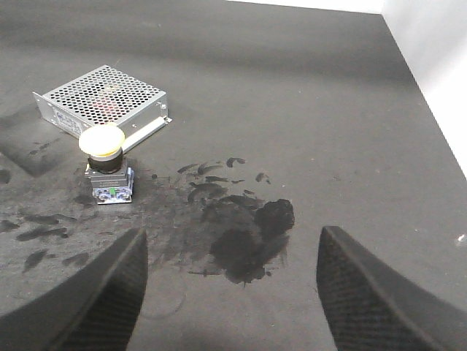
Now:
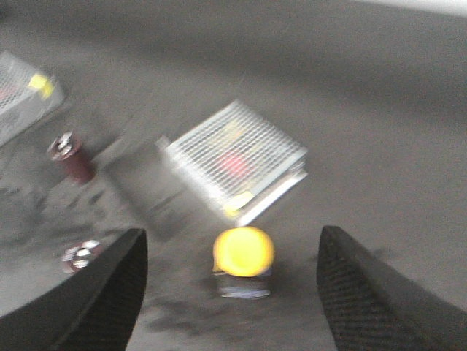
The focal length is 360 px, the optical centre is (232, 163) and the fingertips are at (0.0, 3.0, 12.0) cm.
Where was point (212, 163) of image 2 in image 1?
[83, 104]
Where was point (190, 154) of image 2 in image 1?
[62, 100]
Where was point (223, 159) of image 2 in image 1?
[93, 101]
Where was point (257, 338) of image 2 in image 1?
[126, 229]
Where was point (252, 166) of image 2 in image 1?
[120, 104]
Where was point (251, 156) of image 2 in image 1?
[119, 98]
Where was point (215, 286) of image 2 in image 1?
[89, 199]
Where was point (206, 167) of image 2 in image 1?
[77, 107]
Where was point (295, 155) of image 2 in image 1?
[158, 94]
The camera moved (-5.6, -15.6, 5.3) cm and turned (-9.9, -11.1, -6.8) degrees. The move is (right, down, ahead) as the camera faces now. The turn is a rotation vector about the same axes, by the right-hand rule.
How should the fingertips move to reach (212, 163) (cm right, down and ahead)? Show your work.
Same point in image 1: (83, 104)
Lens distortion: small
Without the rotation = (83, 104) rotated by (9.9, 11.1, 6.8) degrees = (166, 30)
Disparity in y = 30 - 163 = -133 px
Pixels from centre = 30 - 163 = -133 px
Depth = (focal length · move down - pixels from centre · move ahead) / disparity = (360 · (-15.6) - (-133) · 5.3) / (-133) = (-5616 - (-704.9)) / (-133) = -4911.1 / (-133) = 36.9 cm
Right of the camera = (x - centre x) · depth / focal length = (212 - 232) · 36.9 / 360 = -2.0 cm
Down from the camera = (y - centre y) · depth / focal length = (163 - 163) · 36.9 / 360 = 0.0 cm
Offset = (right, down, depth) - fingertips = (-2.0, 0.0, 36.9) - (0.0, 3.0, 12.0) = (-2.0, -3.0, 24.9) cm
Between the fingers? no
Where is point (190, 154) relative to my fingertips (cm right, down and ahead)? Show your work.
Same point in image 1: (62, 100)
Lens distortion: small
Without the rotation = (62, 100) rotated by (9.9, 11.1, 6.8) degrees = (147, 24)
Disparity in y = 24 - 154 = -130 px
Pixels from centre = 24 - 163 = -139 px
Depth = (focal length · move down - pixels from centre · move ahead) / disparity = (360 · (-15.6) - (-139) · 5.3) / (-130) = (-5616 - (-736.7)) / (-130) = -4879.3 / (-130) = 37.5 cm
Right of the camera = (x - centre x) · depth / focal length = (190 - 232) · 37.5 / 360 = -4.4 cm
Down from the camera = (y - centre y) · depth / focal length = (154 - 163) · 37.5 / 360 = -0.9 cm
Offset = (right, down, depth) - fingertips = (-4.4, -0.9, 37.5) - (0.0, 3.0, 12.0) = (-4.4, -3.9, 25.5) cm
Between the fingers? no
